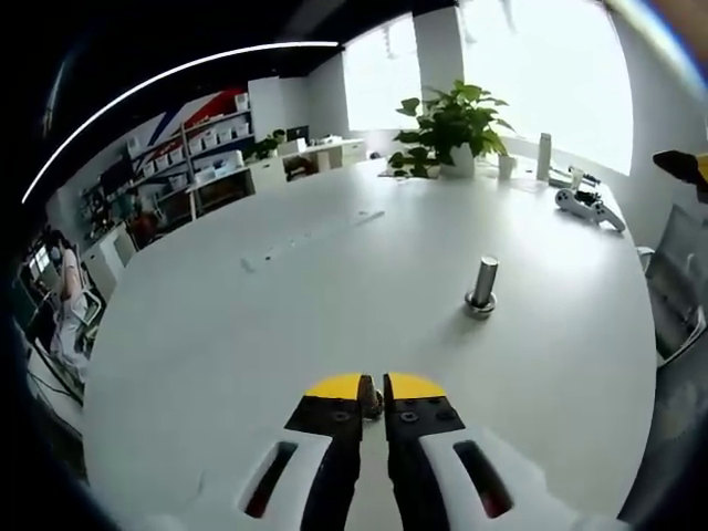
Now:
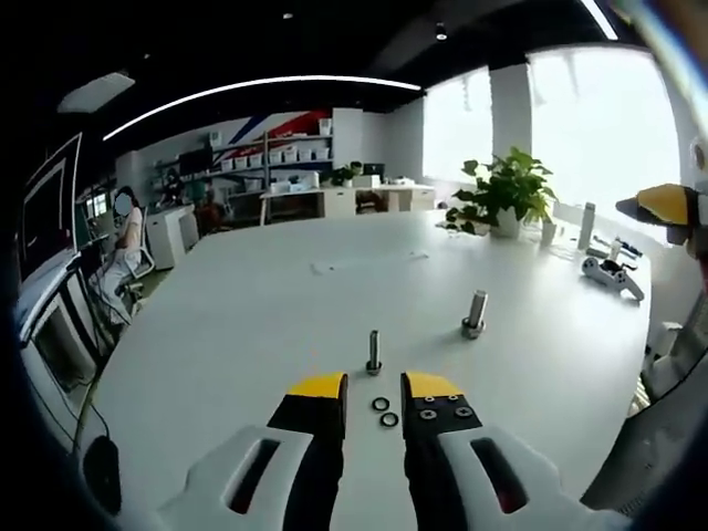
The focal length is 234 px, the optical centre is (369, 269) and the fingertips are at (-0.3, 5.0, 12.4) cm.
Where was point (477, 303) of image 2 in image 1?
[485, 274]
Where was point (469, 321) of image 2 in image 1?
[475, 297]
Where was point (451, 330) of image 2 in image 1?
[453, 311]
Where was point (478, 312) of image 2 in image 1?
[488, 285]
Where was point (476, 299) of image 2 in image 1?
[483, 268]
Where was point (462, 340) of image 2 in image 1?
[472, 323]
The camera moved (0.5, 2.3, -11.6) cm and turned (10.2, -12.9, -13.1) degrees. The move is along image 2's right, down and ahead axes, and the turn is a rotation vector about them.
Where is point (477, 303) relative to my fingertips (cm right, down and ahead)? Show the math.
Match in image 1: (485, 274)
Lens distortion: small
With the camera's turn undone = (485, 274) rotated by (-10.2, 12.9, 13.1) degrees = (555, 359)
Shift in x = 555 - 477 = 78 px
Pixels from centre = 555 - 369 = 186 px
Depth = (focal length × move right - pixels from centre × move ahead) / shift = (234 × 0.5 - 186 × (-11.6)) / 78 = (117 - (-2157.6)) / 78 = 2274.6 / 78 = 29.2 cm
Right of the camera ≈ 14.6 cm
Down from the camera ≈ 4.7 cm
From the fingertips = (right, down, depth) - fingertips = (14.6, 4.7, 29.2) - (-0.3, 5.0, 12.4) = (14.9, -0.3, 16.8) cm
Between the fingers? no
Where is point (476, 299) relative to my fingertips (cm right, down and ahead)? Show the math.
Match in image 1: (483, 268)
Lens distortion: small
With the camera's turn undone = (483, 268) rotated by (-10.2, 12.9, 13.1) degrees = (553, 351)
Shift in x = 553 - 476 = 77 px
Pixels from centre = 553 - 369 = 184 px
Depth = (focal length × move right - pixels from centre × move ahead) / shift = (234 × 0.5 - 184 × (-11.6)) / 77 = (117 - (-2134.4)) / 77 = 2251.4 / 77 = 29.2 cm
Right of the camera ≈ 14.4 cm
Down from the camera ≈ 4.0 cm
From the fingertips = (right, down, depth) - fingertips = (14.4, 4.0, 29.2) - (-0.3, 5.0, 12.4) = (14.7, -1.0, 16.8) cm
Between the fingers? no
